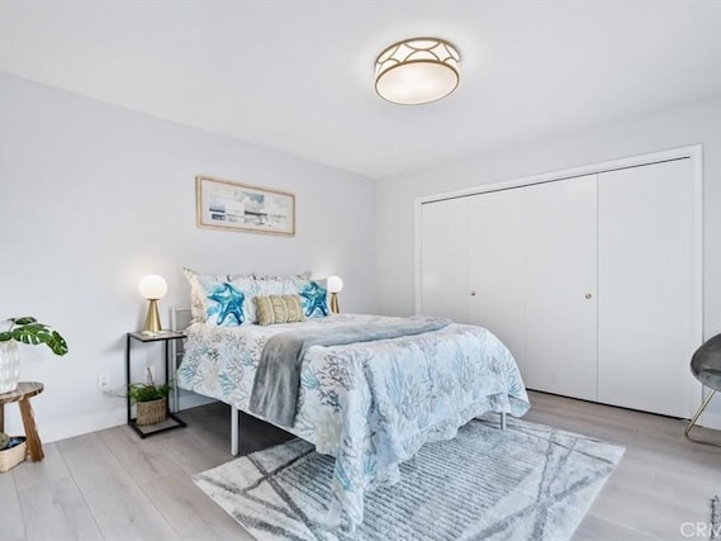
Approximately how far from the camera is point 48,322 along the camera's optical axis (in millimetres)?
2518

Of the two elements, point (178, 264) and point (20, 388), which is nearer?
point (20, 388)

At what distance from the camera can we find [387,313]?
4986 mm

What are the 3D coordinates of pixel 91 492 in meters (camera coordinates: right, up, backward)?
(-1.36, -1.12, -1.91)

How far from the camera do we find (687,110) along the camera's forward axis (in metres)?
3.01

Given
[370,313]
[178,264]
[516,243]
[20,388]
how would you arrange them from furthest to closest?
[370,313], [516,243], [178,264], [20,388]

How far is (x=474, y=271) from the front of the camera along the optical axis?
4203mm

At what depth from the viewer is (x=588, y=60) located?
238 centimetres

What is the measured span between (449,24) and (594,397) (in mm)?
3188

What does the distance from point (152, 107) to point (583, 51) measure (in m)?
2.92

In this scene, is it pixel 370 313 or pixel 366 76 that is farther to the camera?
pixel 370 313

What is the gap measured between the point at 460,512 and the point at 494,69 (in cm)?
248

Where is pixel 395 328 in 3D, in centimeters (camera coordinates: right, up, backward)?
(22, -37, -244)

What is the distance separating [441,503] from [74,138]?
3.24 meters

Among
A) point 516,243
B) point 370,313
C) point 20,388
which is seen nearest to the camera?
point 20,388

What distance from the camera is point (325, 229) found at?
4.43 m

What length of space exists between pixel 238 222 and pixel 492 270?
2.59 m

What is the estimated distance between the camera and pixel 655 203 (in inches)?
124

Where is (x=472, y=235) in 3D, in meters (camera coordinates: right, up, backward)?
(1.19, 0.38, -4.21)

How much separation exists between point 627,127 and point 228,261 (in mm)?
3587

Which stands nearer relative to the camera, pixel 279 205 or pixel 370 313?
pixel 279 205

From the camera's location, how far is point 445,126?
3329 millimetres

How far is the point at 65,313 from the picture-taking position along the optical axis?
102 inches
